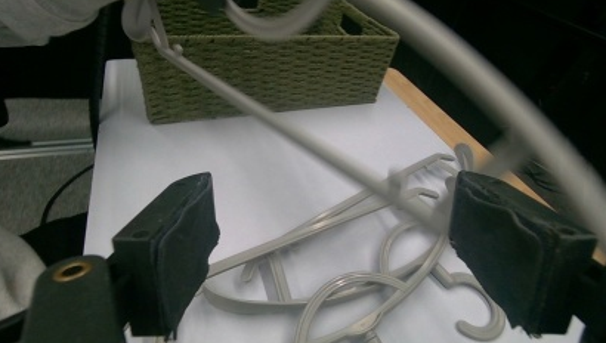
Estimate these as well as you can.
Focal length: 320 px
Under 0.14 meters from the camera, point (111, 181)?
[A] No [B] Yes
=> [A] No
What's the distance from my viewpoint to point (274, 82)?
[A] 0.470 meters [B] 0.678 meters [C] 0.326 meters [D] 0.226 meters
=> [A] 0.470 meters
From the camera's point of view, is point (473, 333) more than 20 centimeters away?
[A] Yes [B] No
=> [A] Yes
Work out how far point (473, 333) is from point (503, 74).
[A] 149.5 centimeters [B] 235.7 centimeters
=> [A] 149.5 centimeters
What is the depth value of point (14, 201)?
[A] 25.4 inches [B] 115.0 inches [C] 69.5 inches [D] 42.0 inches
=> [D] 42.0 inches
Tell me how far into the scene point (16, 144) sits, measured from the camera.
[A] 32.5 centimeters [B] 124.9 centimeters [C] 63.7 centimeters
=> [B] 124.9 centimeters
